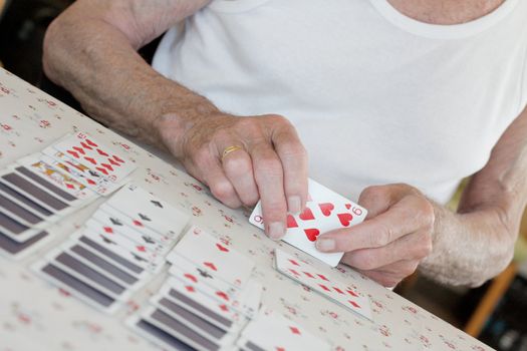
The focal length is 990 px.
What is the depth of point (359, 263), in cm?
91.2
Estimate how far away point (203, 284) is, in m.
0.727
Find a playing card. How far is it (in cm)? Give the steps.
Location: (317, 221)
Edge pixels: (251, 223), (366, 211)
Apparent size = √((366 − 251)² + (223 − 211)²) = 116 px
Real size ≈ 10.5 cm
Distance from the camera = focal length × real size ÷ apparent size = 990 × 10.5 ÷ 116 = 89.6 cm
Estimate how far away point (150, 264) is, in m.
0.719
